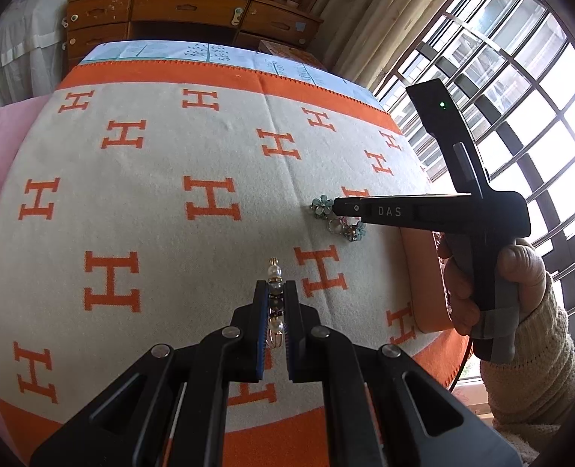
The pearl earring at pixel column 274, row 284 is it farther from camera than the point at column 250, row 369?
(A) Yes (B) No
A

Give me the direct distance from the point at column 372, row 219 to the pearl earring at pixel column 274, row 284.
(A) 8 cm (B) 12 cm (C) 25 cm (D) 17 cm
A

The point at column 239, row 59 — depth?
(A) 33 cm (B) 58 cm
A

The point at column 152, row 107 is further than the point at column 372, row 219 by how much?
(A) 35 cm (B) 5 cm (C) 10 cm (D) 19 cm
B

